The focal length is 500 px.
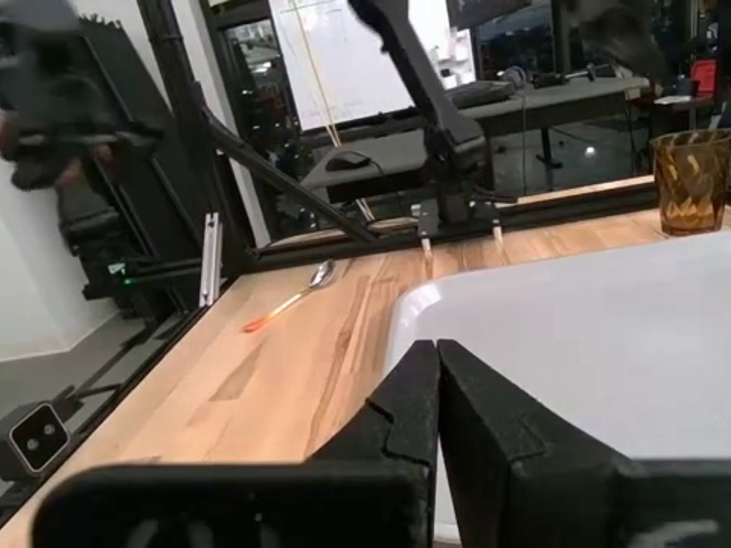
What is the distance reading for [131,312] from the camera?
10.762 feet

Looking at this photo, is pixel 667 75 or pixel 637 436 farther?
pixel 667 75

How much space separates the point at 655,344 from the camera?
0.394 meters

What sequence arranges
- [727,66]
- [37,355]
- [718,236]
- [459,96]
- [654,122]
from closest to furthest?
[718,236] < [459,96] < [727,66] < [654,122] < [37,355]

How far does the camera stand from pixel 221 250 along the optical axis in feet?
2.613

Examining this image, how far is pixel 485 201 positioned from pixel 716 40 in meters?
2.046

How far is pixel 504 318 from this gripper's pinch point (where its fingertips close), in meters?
0.401

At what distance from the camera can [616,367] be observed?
0.379m

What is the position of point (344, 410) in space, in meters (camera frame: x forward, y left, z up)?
(0.408, 0.016, -0.112)

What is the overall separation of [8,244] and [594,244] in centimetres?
299.1

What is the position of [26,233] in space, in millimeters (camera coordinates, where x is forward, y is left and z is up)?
(2742, 1822, 217)

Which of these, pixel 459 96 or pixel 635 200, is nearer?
pixel 635 200

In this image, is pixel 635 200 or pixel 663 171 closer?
pixel 663 171

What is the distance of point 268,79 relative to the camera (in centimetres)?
355.3

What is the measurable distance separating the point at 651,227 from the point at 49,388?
2.714m

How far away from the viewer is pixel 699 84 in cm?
214.4

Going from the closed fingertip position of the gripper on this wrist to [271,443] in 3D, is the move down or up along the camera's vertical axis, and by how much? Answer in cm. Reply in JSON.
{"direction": "down", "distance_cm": 11.3}

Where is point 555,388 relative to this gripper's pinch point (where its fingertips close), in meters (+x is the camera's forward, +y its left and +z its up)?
(0.265, -0.130, -0.070)

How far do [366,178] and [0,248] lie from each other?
2.486 meters

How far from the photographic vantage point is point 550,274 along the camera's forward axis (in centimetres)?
53.9

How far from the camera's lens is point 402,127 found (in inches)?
131.08

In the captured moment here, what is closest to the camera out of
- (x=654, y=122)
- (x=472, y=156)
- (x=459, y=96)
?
(x=472, y=156)

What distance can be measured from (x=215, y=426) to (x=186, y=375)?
121 mm

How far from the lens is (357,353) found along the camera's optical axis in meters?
0.494

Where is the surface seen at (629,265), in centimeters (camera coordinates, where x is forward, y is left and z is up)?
(52.3, -28.9, 0.9)

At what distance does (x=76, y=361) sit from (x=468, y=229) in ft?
8.741

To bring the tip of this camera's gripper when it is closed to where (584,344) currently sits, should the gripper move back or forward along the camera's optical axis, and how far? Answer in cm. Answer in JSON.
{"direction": "forward", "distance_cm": 31.0}
